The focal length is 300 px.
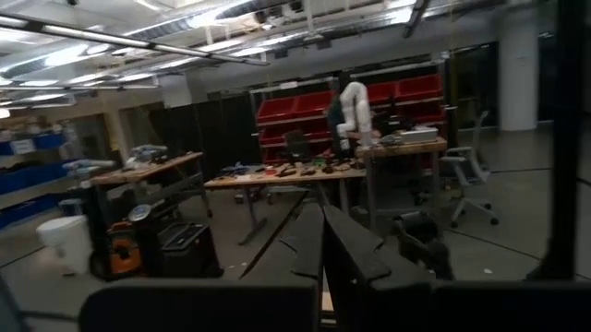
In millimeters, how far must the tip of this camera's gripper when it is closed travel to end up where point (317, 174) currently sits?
2898

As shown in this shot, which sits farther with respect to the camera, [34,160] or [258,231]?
[34,160]

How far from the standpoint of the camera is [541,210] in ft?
10.428

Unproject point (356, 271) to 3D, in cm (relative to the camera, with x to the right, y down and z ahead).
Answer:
(1.3, 2.3, 6.7)

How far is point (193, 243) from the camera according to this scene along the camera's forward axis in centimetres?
246.3

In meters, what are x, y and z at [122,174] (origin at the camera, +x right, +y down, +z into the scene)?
(-2.024, 0.071, 3.432)

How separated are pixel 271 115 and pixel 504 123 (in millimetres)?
4577

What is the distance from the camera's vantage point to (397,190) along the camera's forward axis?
3.458 meters

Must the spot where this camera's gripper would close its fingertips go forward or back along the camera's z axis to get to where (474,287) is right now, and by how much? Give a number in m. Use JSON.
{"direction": "back", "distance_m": 0.074}

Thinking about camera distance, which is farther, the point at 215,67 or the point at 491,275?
the point at 215,67

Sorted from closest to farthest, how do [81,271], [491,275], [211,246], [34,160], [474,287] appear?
1. [474,287]
2. [491,275]
3. [211,246]
4. [81,271]
5. [34,160]

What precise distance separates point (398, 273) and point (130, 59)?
647.0 cm

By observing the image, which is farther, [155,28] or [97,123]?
[97,123]

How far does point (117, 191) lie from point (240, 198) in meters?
1.898

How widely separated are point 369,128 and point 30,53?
17.225 ft

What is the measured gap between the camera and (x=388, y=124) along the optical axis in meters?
3.006

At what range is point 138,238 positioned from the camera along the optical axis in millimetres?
1915

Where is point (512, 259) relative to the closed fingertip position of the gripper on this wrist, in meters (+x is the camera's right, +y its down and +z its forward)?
(1.795, 0.744, 2.364)

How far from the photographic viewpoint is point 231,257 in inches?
124.36

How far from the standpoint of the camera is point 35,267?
11.621 feet

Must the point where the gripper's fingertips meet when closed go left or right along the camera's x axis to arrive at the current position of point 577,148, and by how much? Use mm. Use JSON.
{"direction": "right", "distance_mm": 556}

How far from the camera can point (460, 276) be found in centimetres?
237.1

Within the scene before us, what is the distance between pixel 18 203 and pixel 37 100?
5.868 feet

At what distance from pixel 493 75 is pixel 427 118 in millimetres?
2526

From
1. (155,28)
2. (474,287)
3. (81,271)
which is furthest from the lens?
(155,28)

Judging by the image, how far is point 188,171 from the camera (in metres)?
4.139

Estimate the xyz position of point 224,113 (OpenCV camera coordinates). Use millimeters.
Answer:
(-1137, -859, 4683)
